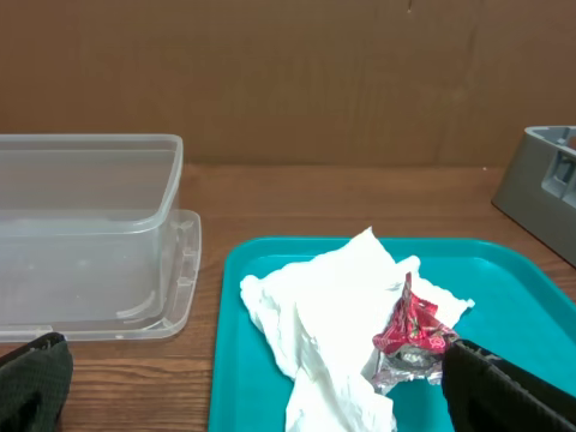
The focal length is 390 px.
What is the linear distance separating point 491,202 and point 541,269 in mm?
148

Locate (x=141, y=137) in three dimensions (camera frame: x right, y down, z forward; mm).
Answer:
(-149, -79, 384)

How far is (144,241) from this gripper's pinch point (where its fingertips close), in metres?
0.189

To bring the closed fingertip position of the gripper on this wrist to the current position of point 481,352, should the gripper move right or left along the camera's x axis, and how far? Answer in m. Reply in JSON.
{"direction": "right", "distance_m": 0.050}

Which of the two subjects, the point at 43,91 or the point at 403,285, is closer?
the point at 403,285

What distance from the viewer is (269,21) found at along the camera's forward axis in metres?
0.513

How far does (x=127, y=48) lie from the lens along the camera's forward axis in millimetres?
511

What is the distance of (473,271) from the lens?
1.324 feet

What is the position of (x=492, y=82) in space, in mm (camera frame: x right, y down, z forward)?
(298, -196, 591)

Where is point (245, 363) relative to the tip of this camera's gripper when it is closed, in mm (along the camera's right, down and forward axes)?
(-24, 75, 191)

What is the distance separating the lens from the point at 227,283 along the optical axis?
13.45 inches

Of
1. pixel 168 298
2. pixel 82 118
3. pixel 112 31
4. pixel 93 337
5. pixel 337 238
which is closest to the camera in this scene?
pixel 93 337

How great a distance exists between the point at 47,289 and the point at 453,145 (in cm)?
59.3

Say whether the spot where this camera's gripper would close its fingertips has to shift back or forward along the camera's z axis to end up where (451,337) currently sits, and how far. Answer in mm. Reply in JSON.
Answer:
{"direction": "forward", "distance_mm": 159}

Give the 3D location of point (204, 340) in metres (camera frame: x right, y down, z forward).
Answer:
(-0.066, 0.098, 0.304)

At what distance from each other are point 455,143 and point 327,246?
0.352 meters

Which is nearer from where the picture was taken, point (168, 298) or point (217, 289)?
point (168, 298)

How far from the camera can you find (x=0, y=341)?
28.2 cm

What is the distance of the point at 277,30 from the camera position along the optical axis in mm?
520

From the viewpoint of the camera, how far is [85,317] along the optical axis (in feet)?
0.987

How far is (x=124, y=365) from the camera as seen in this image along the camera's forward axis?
27.6 cm

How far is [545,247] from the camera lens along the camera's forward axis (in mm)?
457

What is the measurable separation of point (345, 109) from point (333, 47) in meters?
0.090

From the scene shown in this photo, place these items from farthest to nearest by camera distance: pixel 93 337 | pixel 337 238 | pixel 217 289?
pixel 337 238, pixel 217 289, pixel 93 337

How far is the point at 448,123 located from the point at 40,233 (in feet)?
1.883

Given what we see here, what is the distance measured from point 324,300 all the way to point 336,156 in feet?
1.156

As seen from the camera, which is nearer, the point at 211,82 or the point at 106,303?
the point at 106,303
